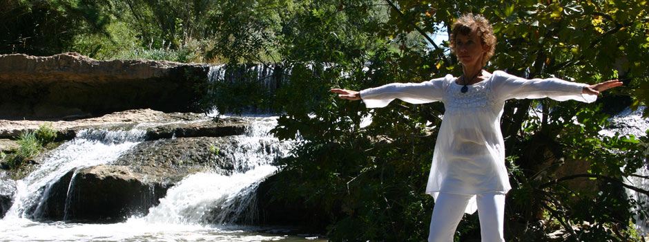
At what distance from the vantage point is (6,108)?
626 inches

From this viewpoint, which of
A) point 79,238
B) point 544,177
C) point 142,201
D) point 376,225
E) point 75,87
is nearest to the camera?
point 376,225

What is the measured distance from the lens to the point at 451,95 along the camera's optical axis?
3.23m

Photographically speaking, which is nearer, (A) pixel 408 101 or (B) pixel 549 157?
(A) pixel 408 101

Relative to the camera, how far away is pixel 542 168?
5.84 metres

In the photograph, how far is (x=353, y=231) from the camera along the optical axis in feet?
15.4

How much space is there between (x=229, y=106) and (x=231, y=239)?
236 cm

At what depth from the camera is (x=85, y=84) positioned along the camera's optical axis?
50.6ft

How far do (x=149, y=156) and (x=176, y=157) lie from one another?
1.44ft

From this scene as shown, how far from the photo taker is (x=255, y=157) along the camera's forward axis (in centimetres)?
1009

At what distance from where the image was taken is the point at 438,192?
338cm

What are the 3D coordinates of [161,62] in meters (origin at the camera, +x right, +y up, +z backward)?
(-3.71, 1.33, -14.64)

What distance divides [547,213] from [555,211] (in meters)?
1.06

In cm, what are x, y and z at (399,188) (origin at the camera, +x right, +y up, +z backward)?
(55, -49, -471)

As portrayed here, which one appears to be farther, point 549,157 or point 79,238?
point 79,238

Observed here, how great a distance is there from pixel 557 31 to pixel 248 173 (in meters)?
5.79

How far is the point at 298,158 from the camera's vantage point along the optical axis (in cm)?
492

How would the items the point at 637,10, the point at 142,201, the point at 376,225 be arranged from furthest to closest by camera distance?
1. the point at 142,201
2. the point at 376,225
3. the point at 637,10

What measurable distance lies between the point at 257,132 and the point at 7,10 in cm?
948

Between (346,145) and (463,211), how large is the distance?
77.7 inches

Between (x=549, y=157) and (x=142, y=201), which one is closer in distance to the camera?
(x=549, y=157)

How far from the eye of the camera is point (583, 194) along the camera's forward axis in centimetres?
485

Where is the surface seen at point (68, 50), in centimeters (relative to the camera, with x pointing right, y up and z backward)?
(-697, 193, -1752)
